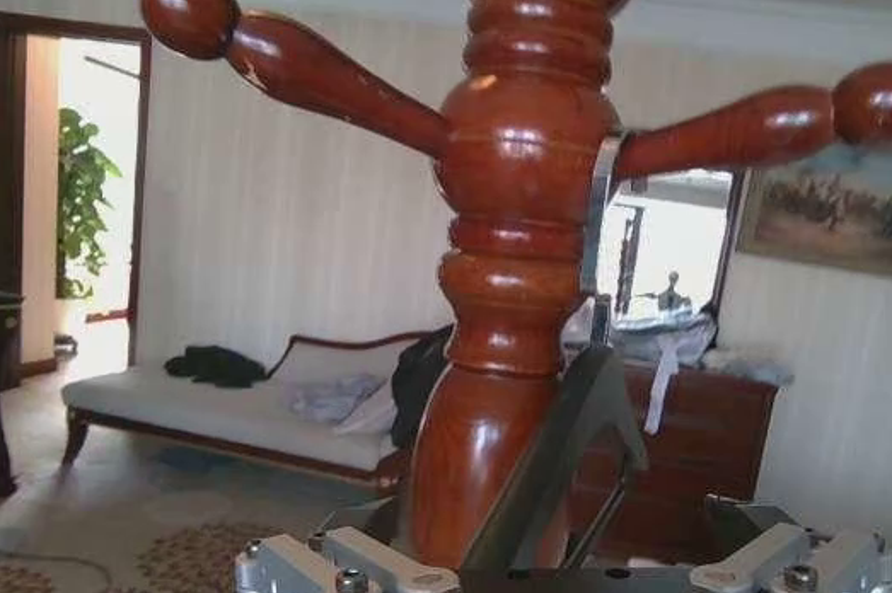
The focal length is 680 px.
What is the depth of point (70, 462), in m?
3.03
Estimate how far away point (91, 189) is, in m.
4.58
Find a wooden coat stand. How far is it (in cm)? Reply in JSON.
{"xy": [512, 142], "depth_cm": 27.4}
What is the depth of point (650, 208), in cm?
317.4
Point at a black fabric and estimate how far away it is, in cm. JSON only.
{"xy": [217, 365], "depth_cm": 340.9}
